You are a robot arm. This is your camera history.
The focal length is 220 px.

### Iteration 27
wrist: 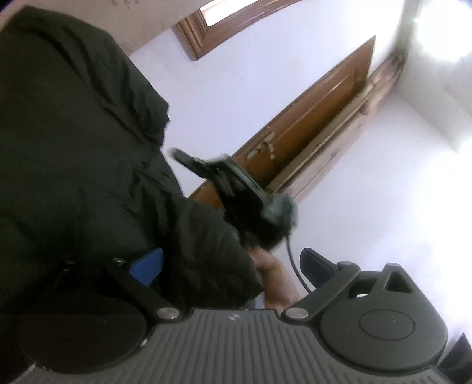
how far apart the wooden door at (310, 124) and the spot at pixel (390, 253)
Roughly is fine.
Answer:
About 111 centimeters.
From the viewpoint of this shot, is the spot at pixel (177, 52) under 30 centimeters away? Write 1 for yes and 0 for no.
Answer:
0

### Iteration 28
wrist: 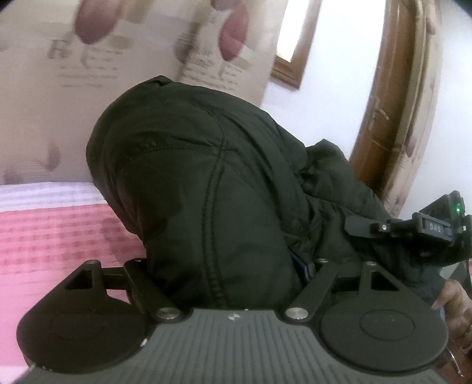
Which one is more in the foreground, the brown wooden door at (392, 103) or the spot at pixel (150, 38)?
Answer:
The spot at pixel (150, 38).
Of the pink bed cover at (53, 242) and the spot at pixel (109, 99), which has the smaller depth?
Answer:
The pink bed cover at (53, 242).

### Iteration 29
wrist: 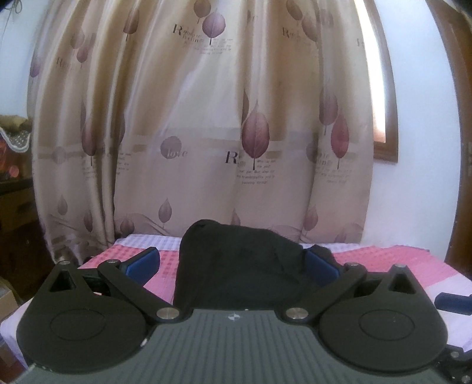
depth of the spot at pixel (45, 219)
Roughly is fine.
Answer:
About 72 centimeters.
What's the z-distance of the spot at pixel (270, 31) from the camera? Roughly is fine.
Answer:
About 52 centimeters.
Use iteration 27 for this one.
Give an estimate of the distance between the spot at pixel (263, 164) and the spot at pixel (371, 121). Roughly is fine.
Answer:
About 111 centimeters.
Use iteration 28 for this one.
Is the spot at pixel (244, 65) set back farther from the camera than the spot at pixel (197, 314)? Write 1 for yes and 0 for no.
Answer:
1
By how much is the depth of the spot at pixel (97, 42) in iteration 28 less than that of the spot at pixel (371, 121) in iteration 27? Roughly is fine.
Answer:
116 centimeters.
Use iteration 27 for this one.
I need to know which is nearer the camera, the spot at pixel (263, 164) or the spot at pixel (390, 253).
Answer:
The spot at pixel (263, 164).
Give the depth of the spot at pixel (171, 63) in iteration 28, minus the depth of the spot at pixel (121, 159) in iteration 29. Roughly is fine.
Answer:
-32 centimeters.
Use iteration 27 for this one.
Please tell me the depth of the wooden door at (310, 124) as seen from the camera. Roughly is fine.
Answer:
About 114 centimeters.
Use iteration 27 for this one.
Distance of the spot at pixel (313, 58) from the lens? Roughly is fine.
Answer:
About 75 centimeters.
